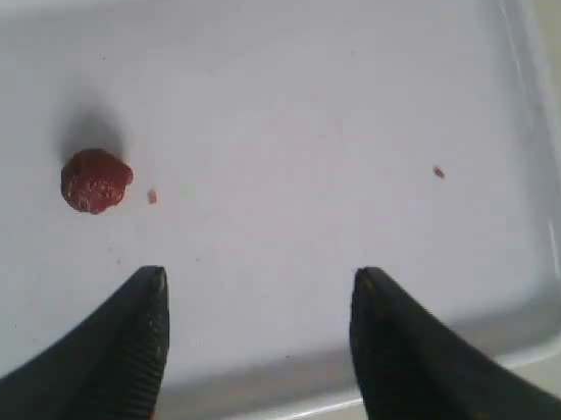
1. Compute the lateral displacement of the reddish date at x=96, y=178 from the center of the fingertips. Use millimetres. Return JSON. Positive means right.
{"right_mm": -58}
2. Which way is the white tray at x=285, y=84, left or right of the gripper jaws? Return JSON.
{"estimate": "right"}
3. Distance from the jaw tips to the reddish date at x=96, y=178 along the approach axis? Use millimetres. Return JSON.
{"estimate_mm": 69}
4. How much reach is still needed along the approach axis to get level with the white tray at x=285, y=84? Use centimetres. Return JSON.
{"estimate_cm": 10.9}
